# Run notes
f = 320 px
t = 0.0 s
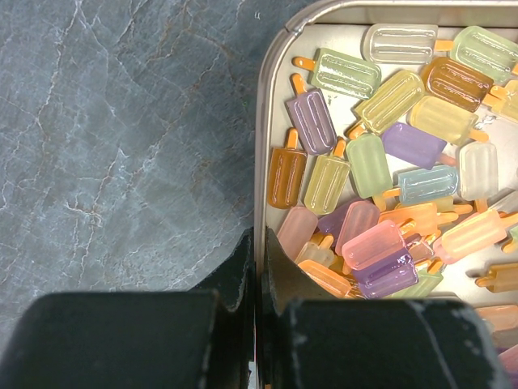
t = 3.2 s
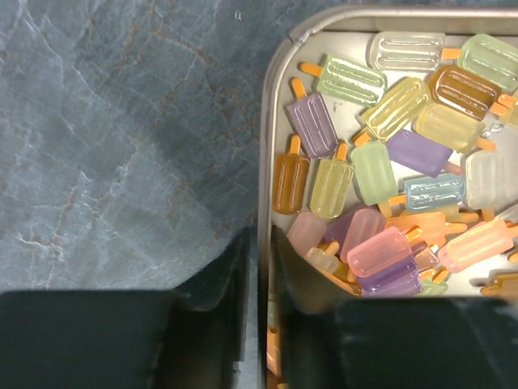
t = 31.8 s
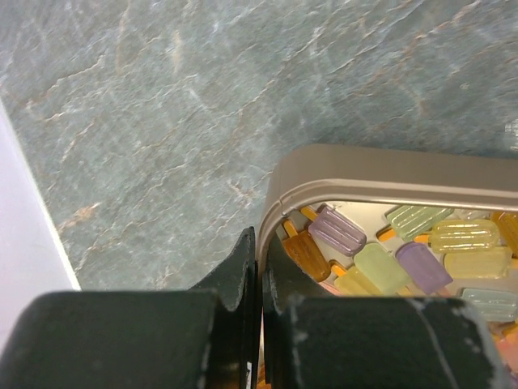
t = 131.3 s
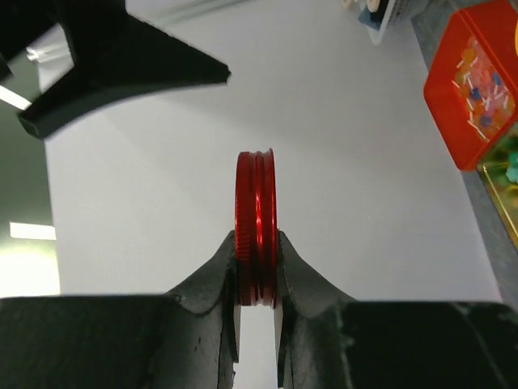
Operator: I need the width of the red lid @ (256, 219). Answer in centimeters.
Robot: around 1.4 cm
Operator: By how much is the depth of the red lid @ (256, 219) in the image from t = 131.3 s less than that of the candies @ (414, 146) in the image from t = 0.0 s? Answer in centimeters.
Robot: 3.9 cm
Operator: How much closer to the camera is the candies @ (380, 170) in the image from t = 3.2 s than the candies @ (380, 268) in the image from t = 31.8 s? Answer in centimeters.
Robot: 2.4 cm
